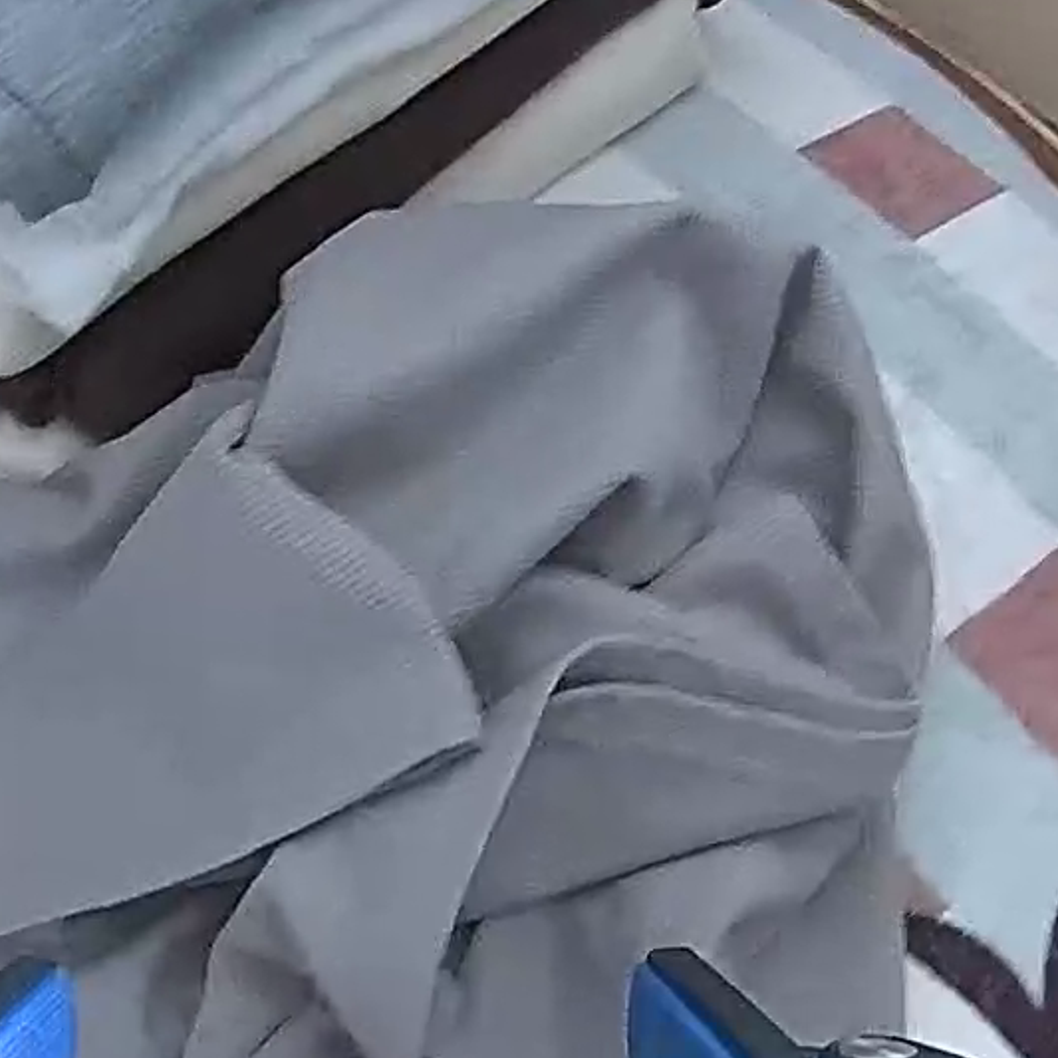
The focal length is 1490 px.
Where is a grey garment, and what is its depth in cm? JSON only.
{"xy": [483, 650], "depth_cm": 37.8}
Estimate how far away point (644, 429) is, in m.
0.396
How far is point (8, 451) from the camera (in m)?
0.458
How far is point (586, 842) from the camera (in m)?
0.383
